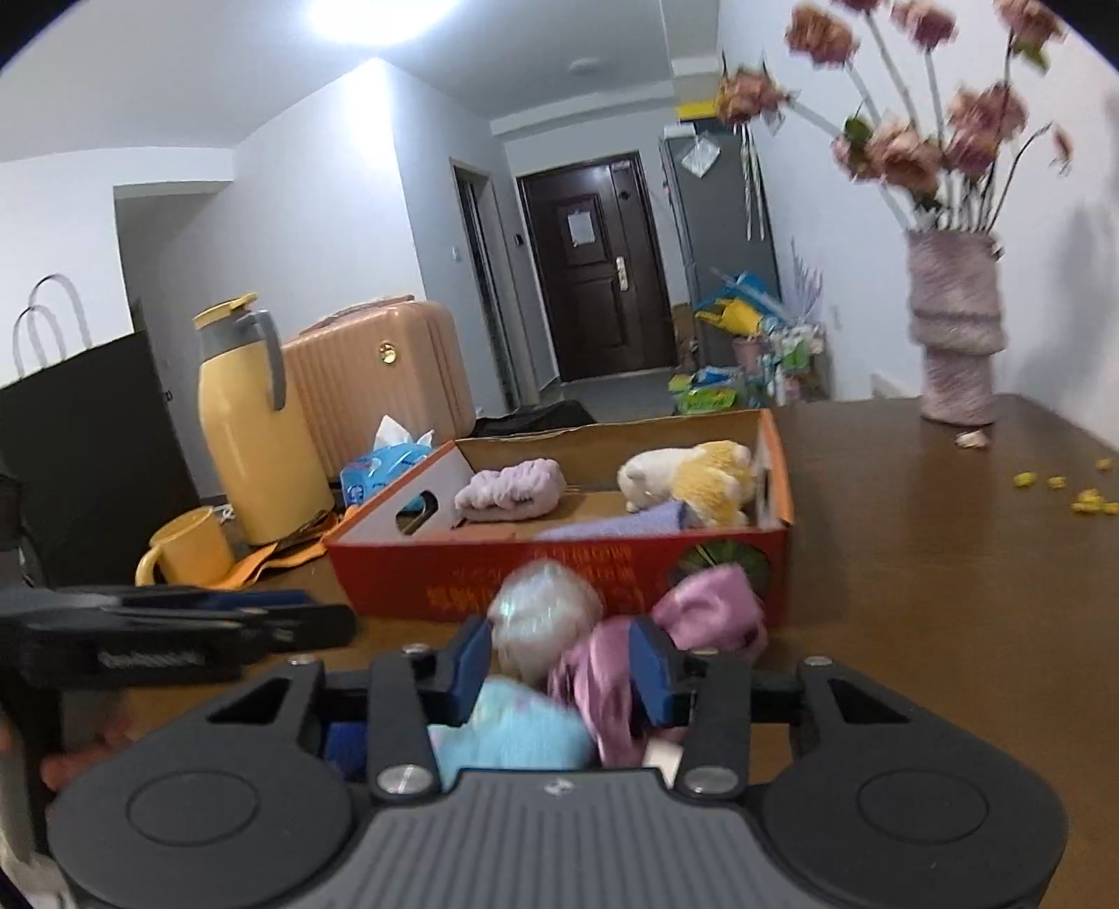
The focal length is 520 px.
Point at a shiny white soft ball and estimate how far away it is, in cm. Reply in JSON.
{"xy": [546, 616], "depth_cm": 26.6}
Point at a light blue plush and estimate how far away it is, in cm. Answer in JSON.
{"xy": [510, 733], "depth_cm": 21.2}
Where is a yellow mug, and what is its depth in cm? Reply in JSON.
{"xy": [188, 546], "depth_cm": 48.1}
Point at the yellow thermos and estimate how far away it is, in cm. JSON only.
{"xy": [252, 434], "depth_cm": 54.5}
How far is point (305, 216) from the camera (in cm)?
258.1
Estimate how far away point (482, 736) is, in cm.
21.2
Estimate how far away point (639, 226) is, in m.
4.18
